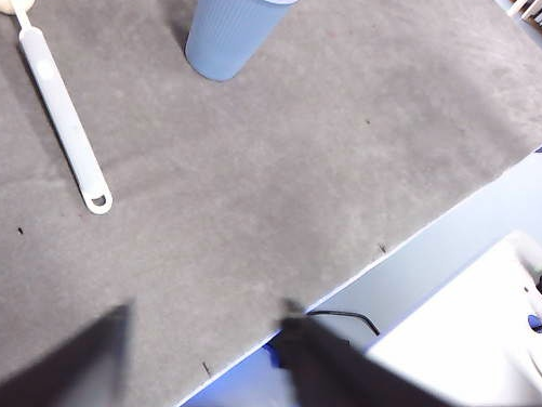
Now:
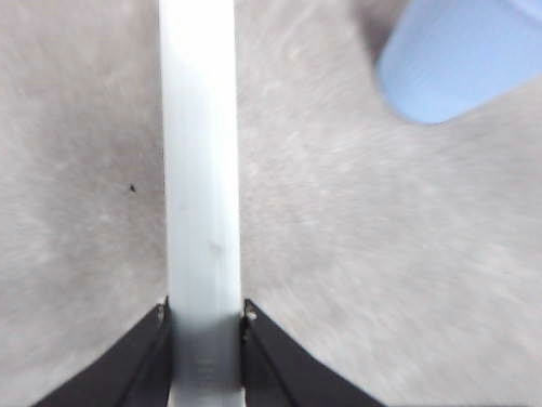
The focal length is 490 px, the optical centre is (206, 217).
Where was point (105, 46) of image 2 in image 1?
[14, 20]
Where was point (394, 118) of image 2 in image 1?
[198, 77]
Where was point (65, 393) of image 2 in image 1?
on the gripper
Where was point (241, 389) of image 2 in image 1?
on the gripper
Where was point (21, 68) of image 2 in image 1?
out of view
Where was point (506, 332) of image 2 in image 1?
[273, 185]
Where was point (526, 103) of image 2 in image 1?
[269, 76]
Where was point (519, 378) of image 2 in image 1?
[283, 207]
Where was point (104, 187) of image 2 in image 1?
[22, 98]
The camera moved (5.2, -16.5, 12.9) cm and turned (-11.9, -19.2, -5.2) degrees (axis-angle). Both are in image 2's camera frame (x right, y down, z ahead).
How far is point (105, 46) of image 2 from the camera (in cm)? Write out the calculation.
Match in image 1: (14, 20)
Lens distortion: small
Corrected for the turn = (14, 20) rotated by (11.9, 19.2, 5.2) degrees = (200, -103)
Disparity in y = -103 - 46 = -149 px
Pixels from centre = -103 - 217 = -320 px
Depth = (focal length * move down - pixels from centre * move ahead) / disparity = (490 * (-16.5) - (-320) * 12.9) / (-149) = (-8085 - (-4128)) / (-149) = -3957 / (-149) = 26.6 cm
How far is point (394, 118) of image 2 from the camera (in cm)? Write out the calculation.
Match in image 1: (198, 77)
Lens distortion: small
Corrected for the turn = (198, 77) rotated by (11.9, 19.2, 5.2) degrees = (396, -47)
Disparity in y = -47 - 118 = -165 px
Pixels from centre = -47 - 217 = -264 px
Depth = (focal length * move down - pixels from centre * move ahead) / disparity = (490 * (-16.5) - (-264) * 12.9) / (-165) = (-8085 - (-3405.6)) / (-165) = -4679.4 / (-165) = 28.4 cm
